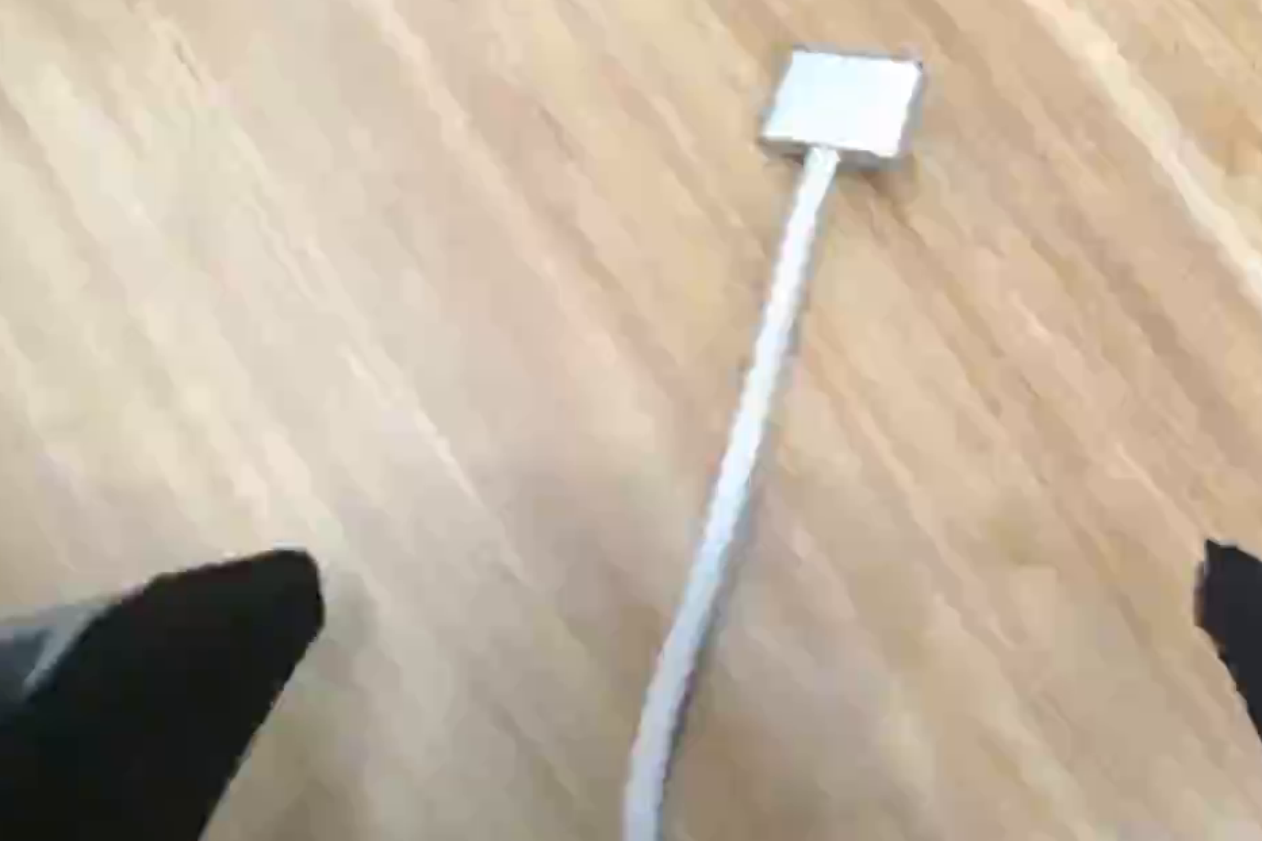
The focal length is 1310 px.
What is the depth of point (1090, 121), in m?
0.169
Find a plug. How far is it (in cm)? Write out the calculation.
Position in the image: (848, 102)
Endpoints: (777, 88), (912, 117)
Apparent size = √((912 - 777)² + (117 - 88)²) = 138 px
True size ≈ 1.7 cm
Depth = focal length × true size / apparent size = 1310 × 1.7 / 138 = 16.1 cm
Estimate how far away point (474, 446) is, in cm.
14.5
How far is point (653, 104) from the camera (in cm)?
16.0
